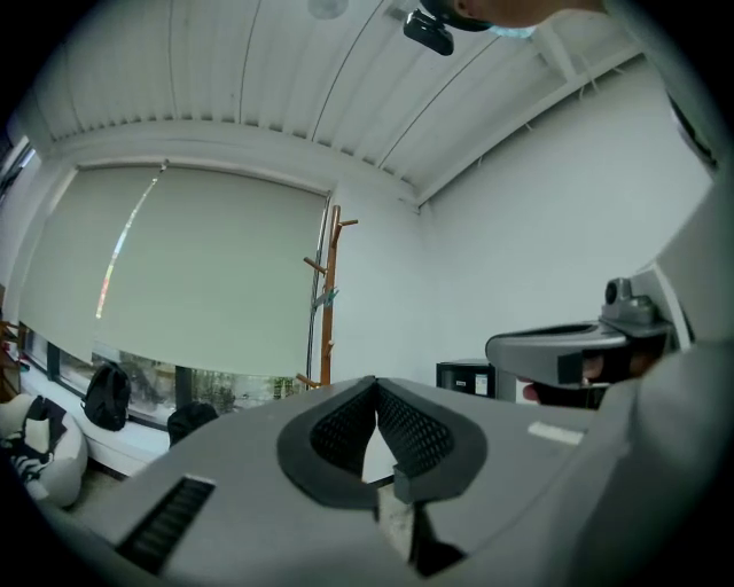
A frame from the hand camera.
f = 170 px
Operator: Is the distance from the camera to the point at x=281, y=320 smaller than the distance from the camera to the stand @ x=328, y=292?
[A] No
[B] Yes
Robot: [A]
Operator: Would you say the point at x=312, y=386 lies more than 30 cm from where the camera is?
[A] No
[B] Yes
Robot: [B]
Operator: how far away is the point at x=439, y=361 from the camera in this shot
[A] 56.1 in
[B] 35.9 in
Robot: [A]
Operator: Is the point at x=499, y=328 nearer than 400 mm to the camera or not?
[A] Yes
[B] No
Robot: [B]
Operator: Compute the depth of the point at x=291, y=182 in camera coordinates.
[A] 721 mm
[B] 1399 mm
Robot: [B]
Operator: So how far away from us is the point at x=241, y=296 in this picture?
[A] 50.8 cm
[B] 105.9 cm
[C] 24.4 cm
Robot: [B]
